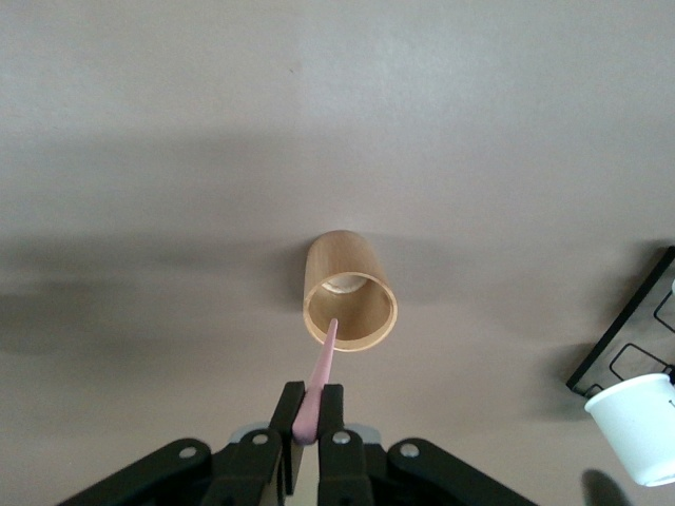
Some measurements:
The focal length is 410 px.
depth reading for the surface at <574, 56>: 0.41 meters
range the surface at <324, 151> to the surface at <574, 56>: 0.27 meters
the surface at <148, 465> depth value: 0.10 meters
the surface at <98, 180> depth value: 0.43 meters
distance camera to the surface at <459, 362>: 0.53 meters
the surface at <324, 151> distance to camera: 0.43 meters
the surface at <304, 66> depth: 0.40 meters
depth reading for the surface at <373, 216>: 0.46 meters
